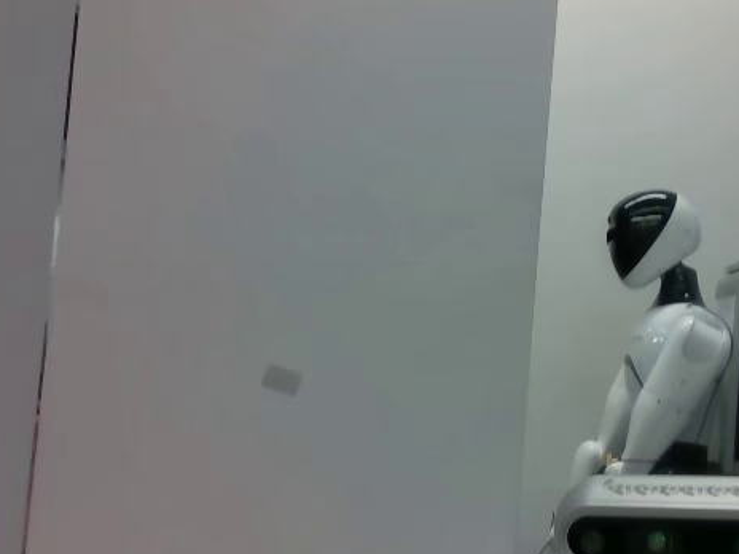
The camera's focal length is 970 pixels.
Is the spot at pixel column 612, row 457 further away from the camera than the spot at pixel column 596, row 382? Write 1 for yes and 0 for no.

0

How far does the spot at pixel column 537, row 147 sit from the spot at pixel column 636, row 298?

~1.89 metres.

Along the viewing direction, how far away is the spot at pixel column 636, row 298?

~2.59 metres.

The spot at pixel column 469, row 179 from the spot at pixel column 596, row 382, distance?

~1.88 metres.

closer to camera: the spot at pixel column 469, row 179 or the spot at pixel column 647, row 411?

The spot at pixel column 469, row 179.

